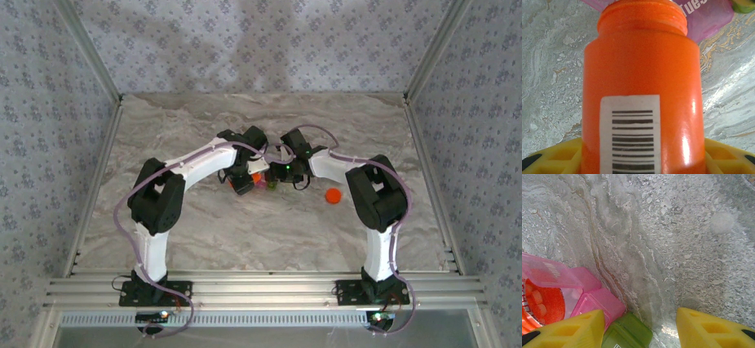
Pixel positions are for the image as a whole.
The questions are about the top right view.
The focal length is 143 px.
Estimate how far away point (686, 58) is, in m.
0.062
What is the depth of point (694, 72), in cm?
6.4
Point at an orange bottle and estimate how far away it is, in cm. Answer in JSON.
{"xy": [642, 91], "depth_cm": 5.6}
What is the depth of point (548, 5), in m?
0.112
